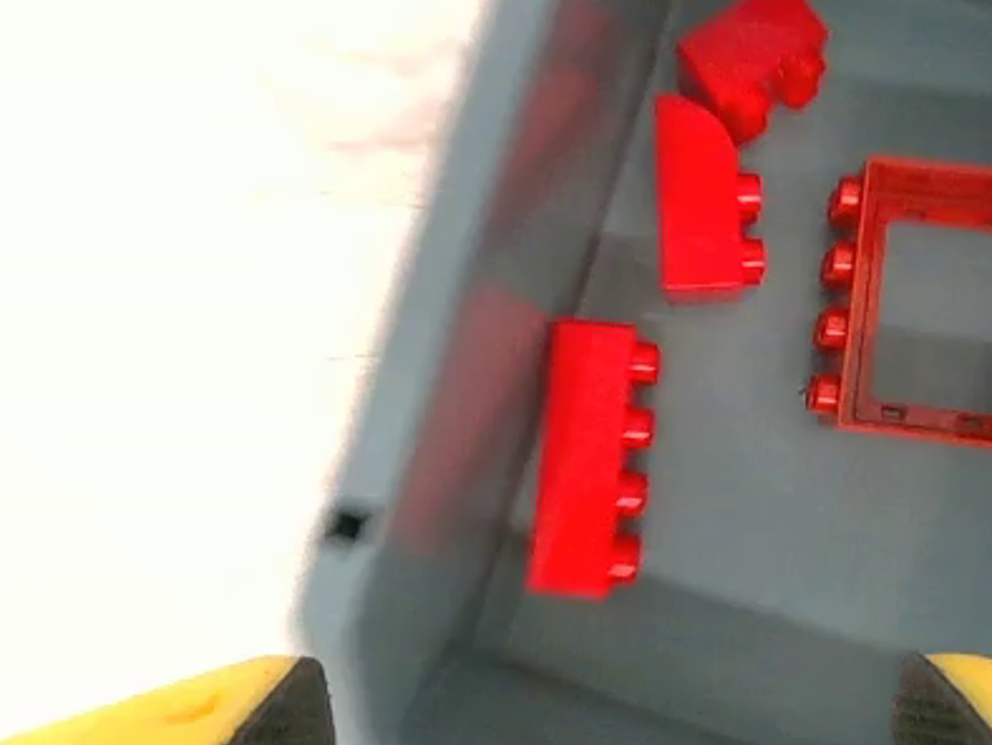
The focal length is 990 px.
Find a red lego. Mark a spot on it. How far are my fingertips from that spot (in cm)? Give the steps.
Where the fingertips would meet: at (610, 709), depth ≈ 9.3 cm
Red lego: at (580, 557), depth ≈ 23.1 cm
Forward = object depth - fingertip depth = 23.1 - 9.3 = 13.8 cm
Right of the fingertips ≈ -0.6 cm
Down from the fingertips ≈ 1.7 cm
Distance = √(forward² + right² + down²) = √(13.8² + (-0.6)² + 1.7²) = 13.9 cm
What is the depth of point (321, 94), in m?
0.284
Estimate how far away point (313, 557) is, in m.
0.153
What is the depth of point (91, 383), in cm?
28.2
